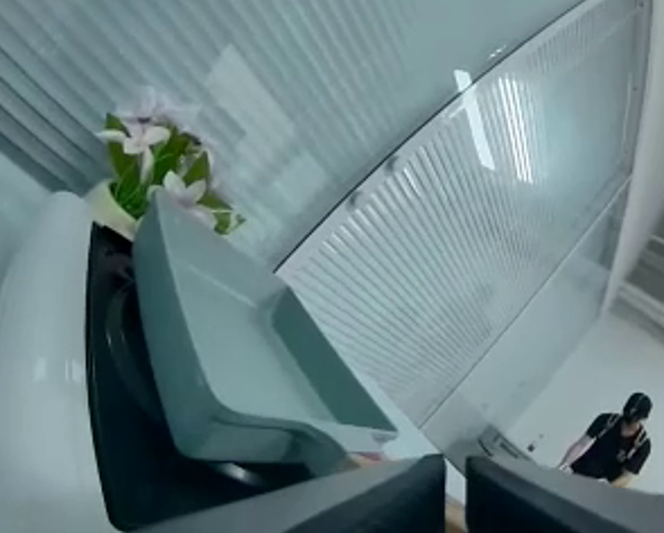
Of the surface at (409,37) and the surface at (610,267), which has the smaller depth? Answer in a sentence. From the camera's viewpoint, the closer of the surface at (409,37) and the surface at (610,267) is the surface at (409,37).
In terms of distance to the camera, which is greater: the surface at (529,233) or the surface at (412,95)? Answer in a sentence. Ranking the surface at (529,233) and the surface at (412,95) by depth, the farther comes out as the surface at (529,233).
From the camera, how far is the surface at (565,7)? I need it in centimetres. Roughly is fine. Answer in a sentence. The camera is separated from the surface at (565,7) by 59 cm.
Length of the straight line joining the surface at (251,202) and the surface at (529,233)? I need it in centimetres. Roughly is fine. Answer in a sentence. Measured point to point, the surface at (251,202) and the surface at (529,233) are 97 cm apart.
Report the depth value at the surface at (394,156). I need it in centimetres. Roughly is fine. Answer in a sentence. Seen from the camera, the surface at (394,156) lies at a depth of 63 cm.
